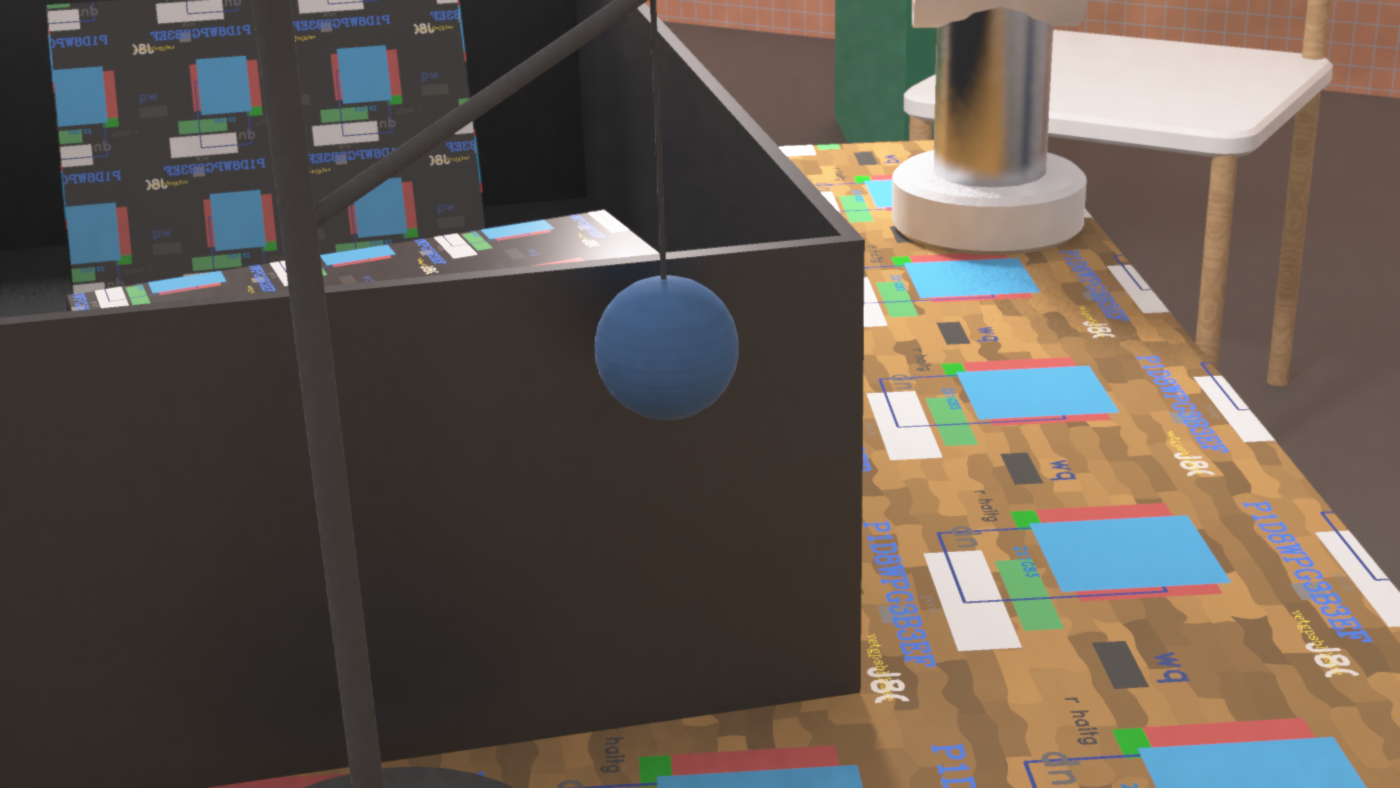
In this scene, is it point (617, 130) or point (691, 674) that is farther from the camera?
point (617, 130)

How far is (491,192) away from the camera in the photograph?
3.810 feet

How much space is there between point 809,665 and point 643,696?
0.059 m

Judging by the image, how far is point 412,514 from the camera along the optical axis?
581mm

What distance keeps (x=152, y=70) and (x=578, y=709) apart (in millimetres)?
474

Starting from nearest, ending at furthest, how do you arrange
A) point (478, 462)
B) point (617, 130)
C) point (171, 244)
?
point (478, 462), point (171, 244), point (617, 130)

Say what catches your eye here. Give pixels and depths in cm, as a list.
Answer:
- ball (666, 347): 51.8 cm

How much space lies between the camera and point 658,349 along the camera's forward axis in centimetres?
51.8

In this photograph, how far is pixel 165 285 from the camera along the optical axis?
624 millimetres

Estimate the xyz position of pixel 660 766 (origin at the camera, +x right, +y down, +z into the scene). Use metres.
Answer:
(-0.013, 0.125, 0.609)

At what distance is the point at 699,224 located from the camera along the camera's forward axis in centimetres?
81.2

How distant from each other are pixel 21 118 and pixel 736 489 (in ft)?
2.182

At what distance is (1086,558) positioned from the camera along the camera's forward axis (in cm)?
73.0

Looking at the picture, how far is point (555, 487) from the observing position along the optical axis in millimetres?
588

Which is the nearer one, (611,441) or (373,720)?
(373,720)

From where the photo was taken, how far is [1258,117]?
2102mm

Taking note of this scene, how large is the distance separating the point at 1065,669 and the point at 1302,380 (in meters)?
2.022

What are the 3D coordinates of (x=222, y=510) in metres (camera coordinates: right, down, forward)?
(-0.149, 0.036, 0.567)
